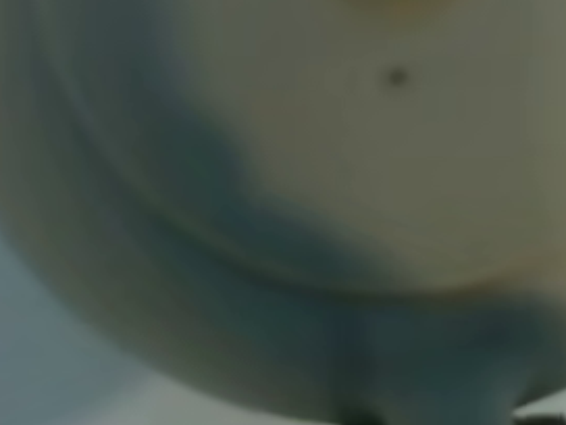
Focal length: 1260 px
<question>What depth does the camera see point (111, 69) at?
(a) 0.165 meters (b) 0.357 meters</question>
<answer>(a)</answer>
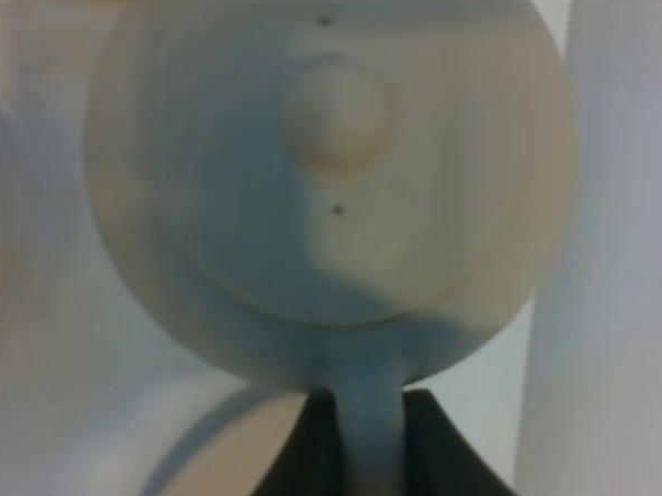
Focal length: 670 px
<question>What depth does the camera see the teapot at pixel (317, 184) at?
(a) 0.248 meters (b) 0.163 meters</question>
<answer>(b)</answer>
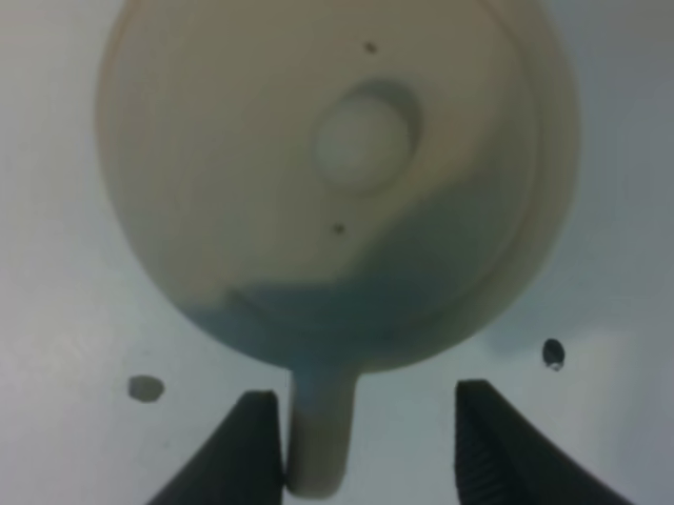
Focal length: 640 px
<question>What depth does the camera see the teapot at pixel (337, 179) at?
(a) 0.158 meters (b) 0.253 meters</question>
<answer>(a)</answer>
